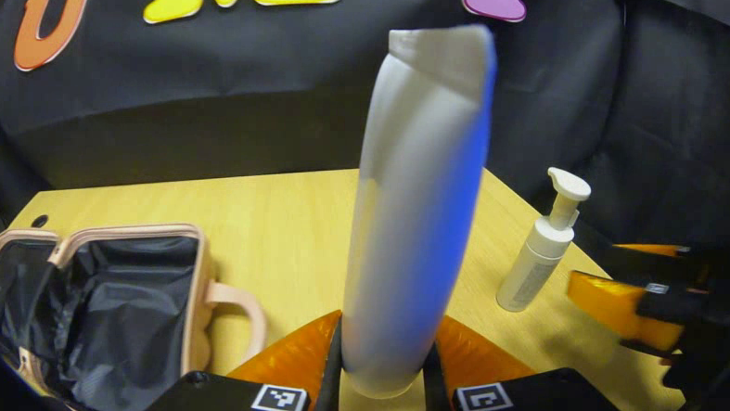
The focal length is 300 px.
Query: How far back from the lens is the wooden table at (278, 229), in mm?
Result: I'd estimate 391 millimeters.
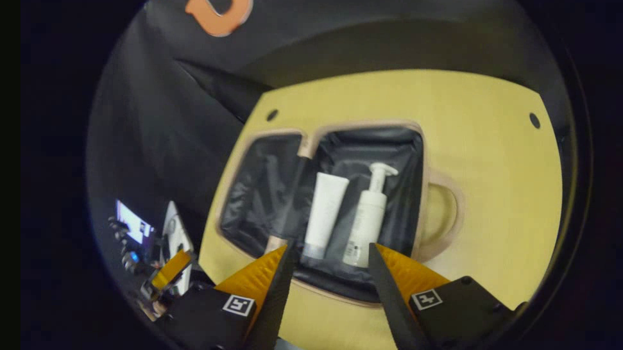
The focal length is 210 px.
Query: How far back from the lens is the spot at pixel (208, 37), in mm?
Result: I'd estimate 385 millimeters.
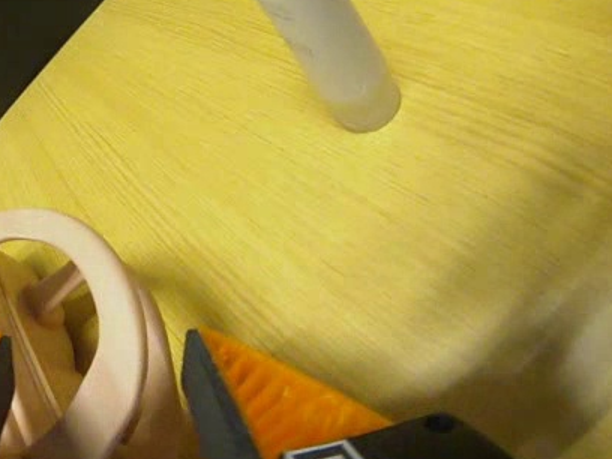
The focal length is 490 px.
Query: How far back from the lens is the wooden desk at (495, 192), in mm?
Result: I'd estimate 197 millimeters.
